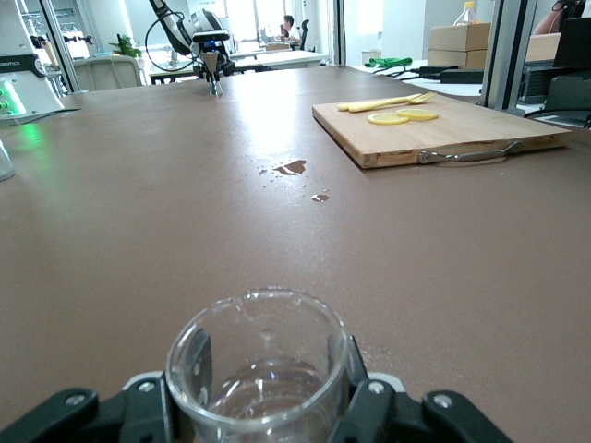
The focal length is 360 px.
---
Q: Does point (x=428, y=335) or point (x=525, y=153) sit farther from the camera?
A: point (x=525, y=153)
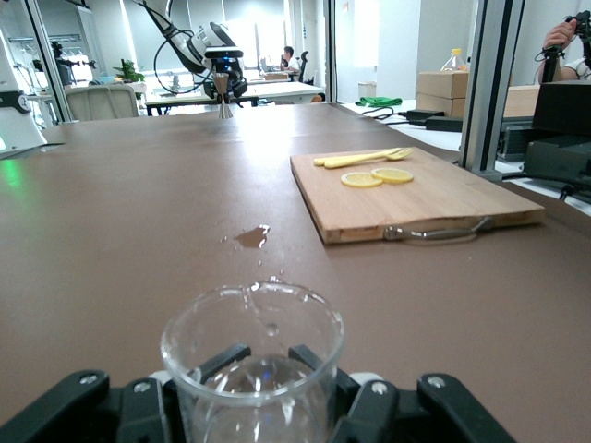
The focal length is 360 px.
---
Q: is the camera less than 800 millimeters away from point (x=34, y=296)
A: yes
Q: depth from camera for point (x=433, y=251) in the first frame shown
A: 234 millimeters
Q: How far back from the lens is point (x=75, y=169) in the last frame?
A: 729 millimeters
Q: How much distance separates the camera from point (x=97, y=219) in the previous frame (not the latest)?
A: 325 millimeters
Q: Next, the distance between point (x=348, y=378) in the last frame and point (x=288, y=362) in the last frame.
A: 25 millimeters
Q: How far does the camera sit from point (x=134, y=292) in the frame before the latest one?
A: 221 millimeters
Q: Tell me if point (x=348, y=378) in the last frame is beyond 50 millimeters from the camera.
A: yes
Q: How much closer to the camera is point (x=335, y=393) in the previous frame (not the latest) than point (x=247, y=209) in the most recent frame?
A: 328 millimeters
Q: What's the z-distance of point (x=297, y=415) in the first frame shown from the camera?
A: 128 millimeters
